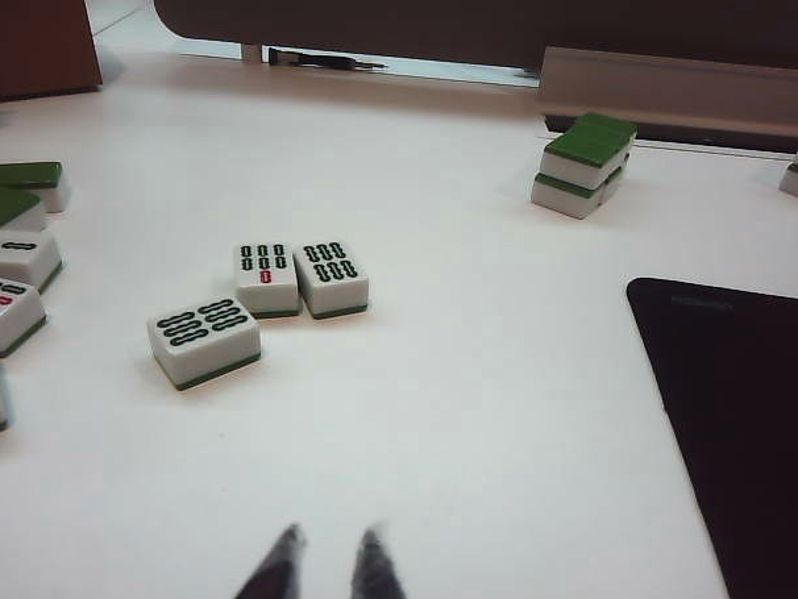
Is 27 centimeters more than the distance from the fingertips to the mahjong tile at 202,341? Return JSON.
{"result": true}
